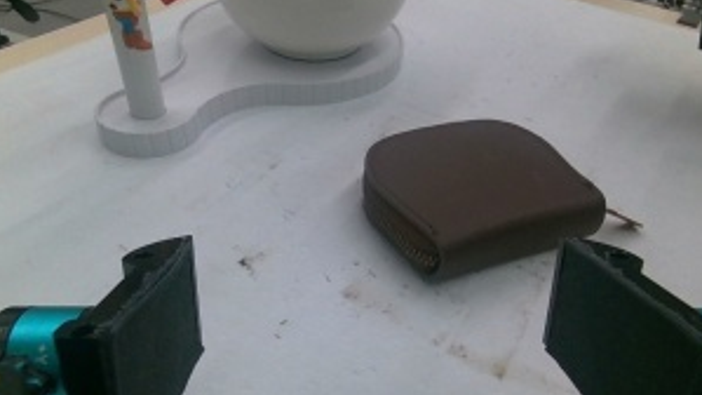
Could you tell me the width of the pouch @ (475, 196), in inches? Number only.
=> 4
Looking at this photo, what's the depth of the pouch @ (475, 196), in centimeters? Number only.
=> 24
